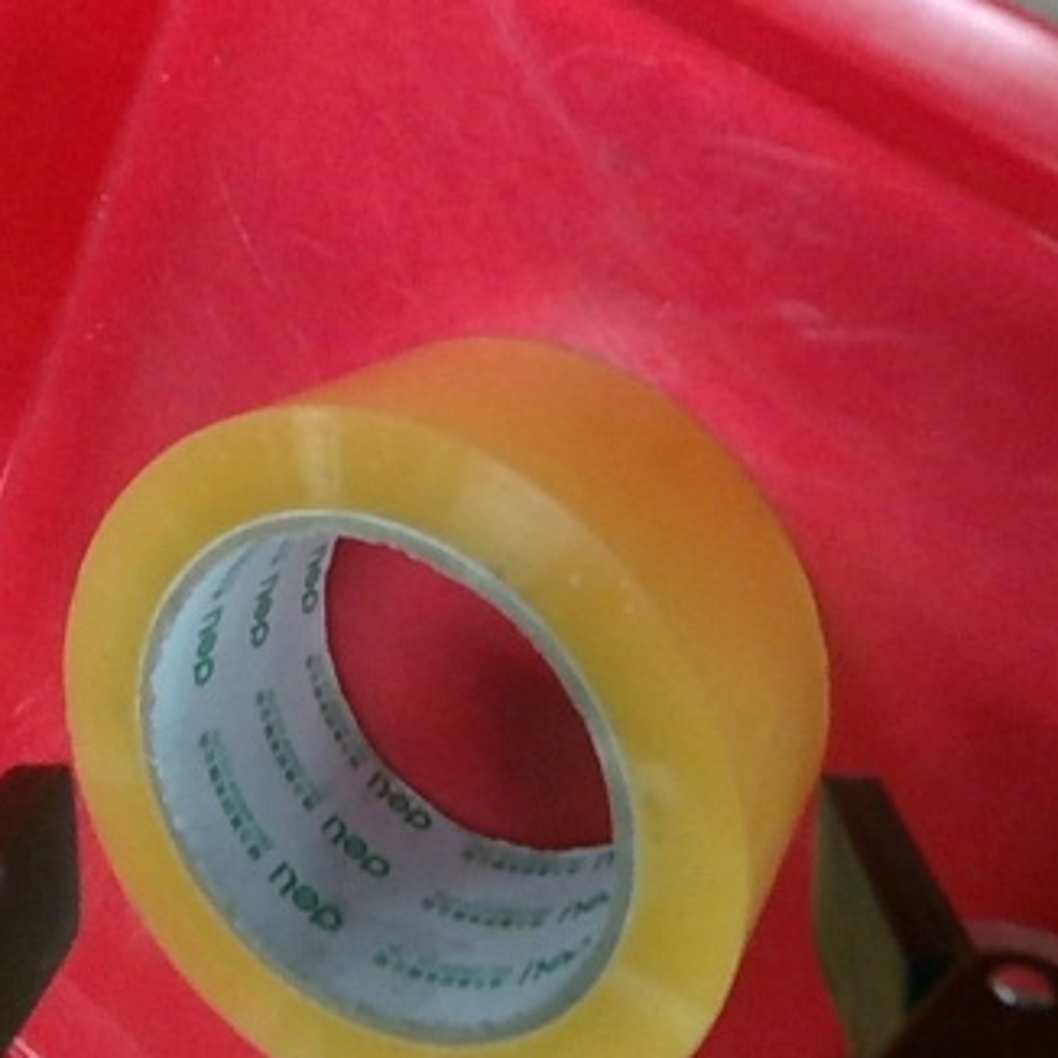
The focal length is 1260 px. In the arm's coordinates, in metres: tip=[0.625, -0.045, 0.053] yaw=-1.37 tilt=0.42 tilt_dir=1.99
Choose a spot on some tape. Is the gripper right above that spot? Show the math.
Tape: pixel (420, 965)
Going straight down, the gripper lands at: (604, 635)
Gap right in the image ≈ -0.017 m
Gap up in the image ≈ -0.042 m
Image right, in the arm's axes = (cos(yaw), sin(yaw)) = (cos(-1.37), sin(-1.37)) = (0.199, -0.980)
Image up, in the arm's axes = (-sin(yaw), cos(yaw)) = (0.980, 0.199)
Move = gap right · image right + gap up · image up = -0.017 · (0.199, -0.980) + (-0.042) · (0.980, 0.199) = (-0.045, 0.008) m
Goal = tip + move = (0.625, -0.045) + (-0.045, 0.008) = (0.580, -0.037) m
Distance to move = √((-0.045)² + 0.008²) = 0.046 m
Lined up (within 0.02 m)? 0.046 ≥ 0.02, so no
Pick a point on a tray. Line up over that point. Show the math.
Tray: pixel (348, 47)
Going straight down, the gripper lands at: (604, 635)
Gap right in the image ≈ -0.046 m
Gap up in the image ≈ 0.098 m
Image right, in the arm's axes = (cos(yaw), sin(yaw)) = (cos(-1.37), sin(-1.37)) = (0.199, -0.980)
Image up, in the arm's axes = (-sin(yaw), cos(yaw)) = (0.980, 0.199)
Move = gap right · image right + gap up · image up = -0.046 · (0.199, -0.980) + 0.098 · (0.980, 0.199) = (0.087, 0.065) m
Goal = tip + move = (0.625, -0.045) + (0.087, 0.065) = (0.712, 0.020) m
Distance to move = √(0.087² + 0.065²) = 0.109 m
Lined up already (within 0.02 m)? 0.109 ≥ 0.02, so no
